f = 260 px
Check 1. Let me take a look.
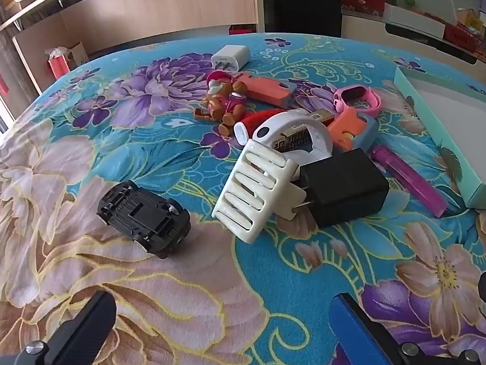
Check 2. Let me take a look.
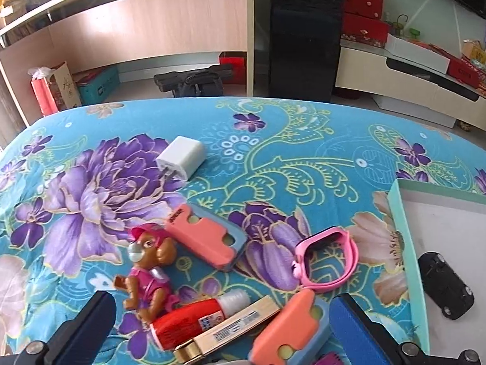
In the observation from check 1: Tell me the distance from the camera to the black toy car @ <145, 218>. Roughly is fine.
Looks like 15 centimetres.
